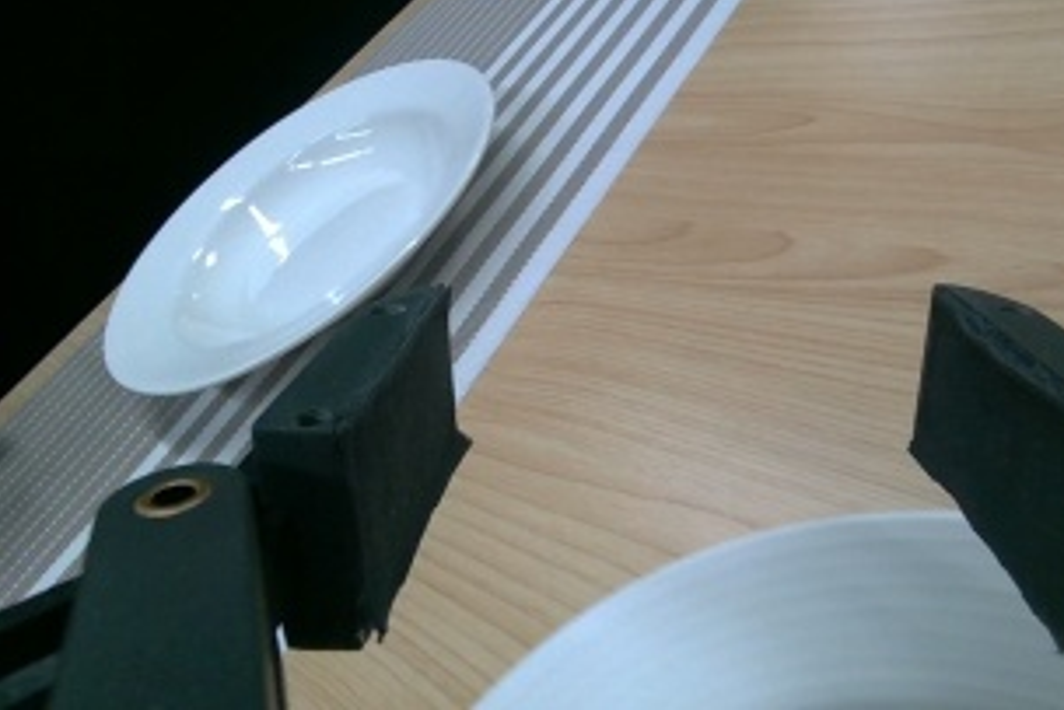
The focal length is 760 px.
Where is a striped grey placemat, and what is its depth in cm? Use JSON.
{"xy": [586, 96], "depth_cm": 37.6}
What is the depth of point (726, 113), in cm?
31.7
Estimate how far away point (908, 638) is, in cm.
12.0
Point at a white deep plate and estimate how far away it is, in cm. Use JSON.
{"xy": [295, 229], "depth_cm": 40.0}
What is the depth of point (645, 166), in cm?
31.8
